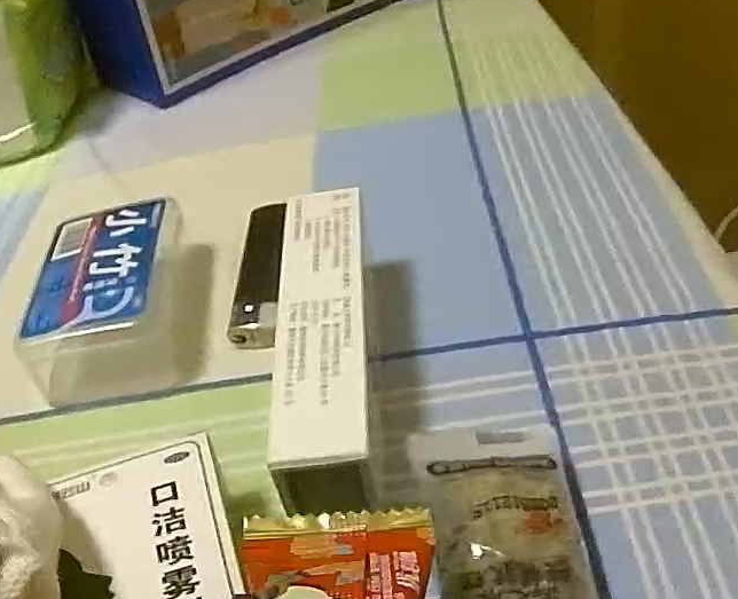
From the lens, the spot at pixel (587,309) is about 30.3 cm away.
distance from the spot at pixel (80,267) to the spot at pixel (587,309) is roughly 18.8 cm
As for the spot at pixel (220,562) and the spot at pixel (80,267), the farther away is the spot at pixel (80,267).
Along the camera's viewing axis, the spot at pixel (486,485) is 22.0 cm out.
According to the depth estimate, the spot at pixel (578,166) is 37.8 cm from the camera.
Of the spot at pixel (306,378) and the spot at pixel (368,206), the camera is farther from the spot at pixel (368,206).
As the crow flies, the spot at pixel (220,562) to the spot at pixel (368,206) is 20.5 cm.
